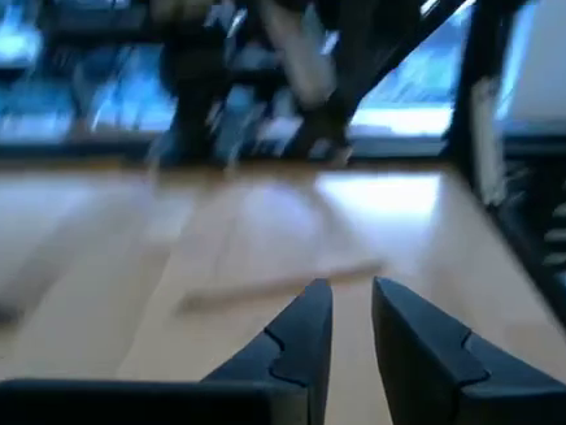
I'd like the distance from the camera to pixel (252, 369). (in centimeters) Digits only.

6.1

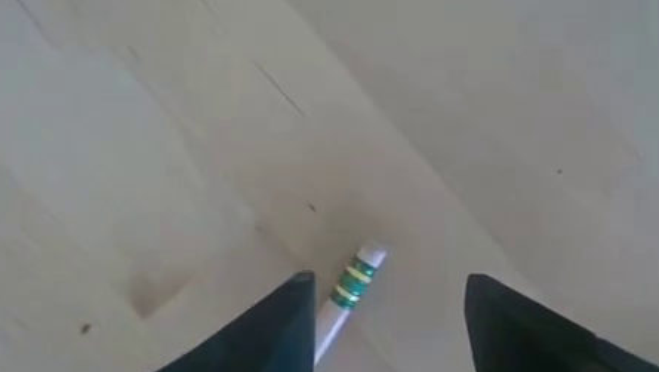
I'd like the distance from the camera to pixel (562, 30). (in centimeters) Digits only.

13.0

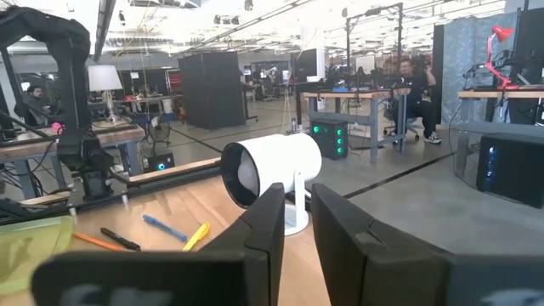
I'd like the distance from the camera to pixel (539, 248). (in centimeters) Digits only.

167.1

